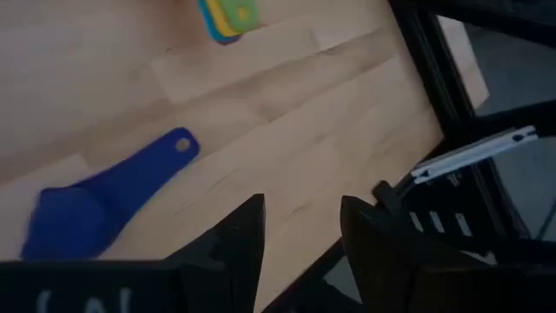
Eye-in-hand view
[request] From the camera's point of view, is the surface at (374, 217) more than 5cm away?
[reply] Yes.
[request] Now find how far the surface at (298, 247) is from the surface at (340, 89). I need it in cm. Tell me briefly.
[reply] Estimated: 19.0cm.
[request] whats closer to the camera the surface at (298, 247) or the surface at (40, 94)
Answer in a sentence.
[reply] The surface at (40, 94) is the nearer one.
[request] distance between the surface at (40, 94) and the surface at (437, 174) (cm)? Tell me briefly.
[reply] Around 43.7cm.
[request] Tell me how far into the scene the surface at (437, 174) sits, measured from the camera. I need it in cm. Answer in a sentence.
[reply] It's about 38.8cm away.
[request] the depth at the surface at (290, 170) (cm)? Tell me briefly.
[reply] 29.1cm.
[request] 24cm — is the surface at (340, 89) closer than that to the camera?
[reply] No.
